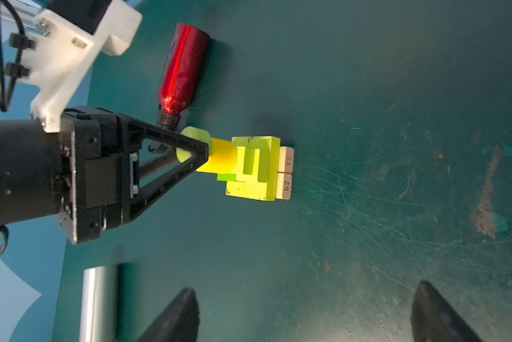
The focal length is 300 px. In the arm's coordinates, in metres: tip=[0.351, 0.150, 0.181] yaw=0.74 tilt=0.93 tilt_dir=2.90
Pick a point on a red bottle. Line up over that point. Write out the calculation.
Red bottle: pixel (181, 70)
Going straight down, the gripper lands at: (428, 252)
Gap right in the picture ~ -0.290 m
Gap up in the picture ~ 0.209 m
Picture right, in the arm's axes = (cos(yaw), sin(yaw)) = (cos(0.74), sin(0.74)) = (0.738, 0.674)
Picture up, in the arm's axes = (-sin(yaw), cos(yaw)) = (-0.674, 0.738)
Move = gap right * picture right + gap up * picture up = -0.290 * (0.738, 0.674) + 0.209 * (-0.674, 0.738) = (-0.355, -0.041) m
Goal = tip + move = (0.351, 0.150) + (-0.355, -0.041) = (-0.004, 0.109) m
Length of the move = sqrt((-0.355)**2 + (-0.041)**2) = 0.357 m
Already lined up (within 0.02 m)? 0.357 >= 0.02, so no
